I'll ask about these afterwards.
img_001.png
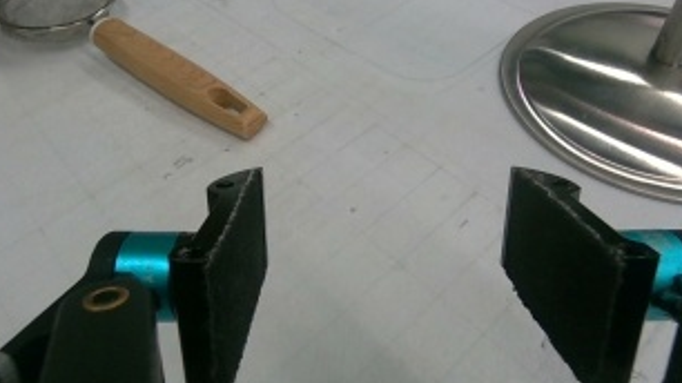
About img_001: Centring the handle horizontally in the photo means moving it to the right.
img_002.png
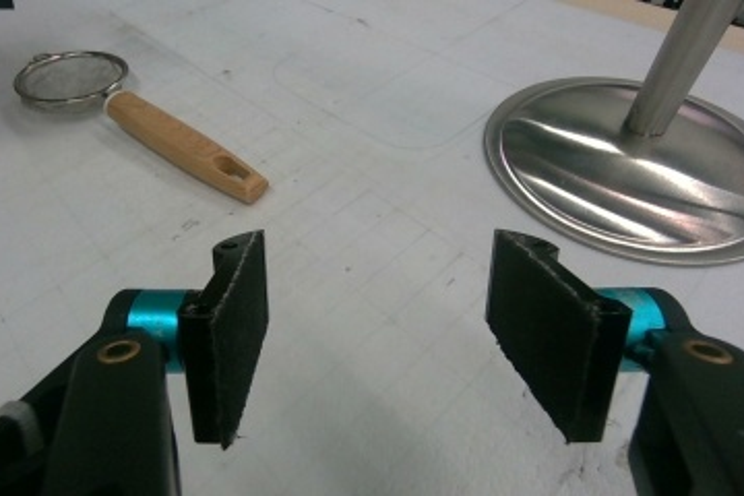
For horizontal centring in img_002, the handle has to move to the right.
